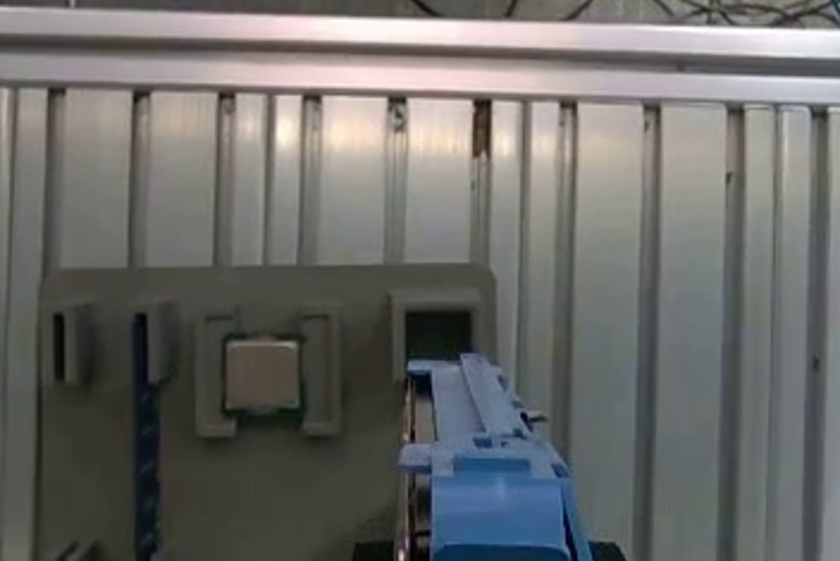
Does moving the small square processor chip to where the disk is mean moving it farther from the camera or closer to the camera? Closer.
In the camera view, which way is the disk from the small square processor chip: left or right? Right.
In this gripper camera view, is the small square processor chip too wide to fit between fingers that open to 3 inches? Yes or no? No.
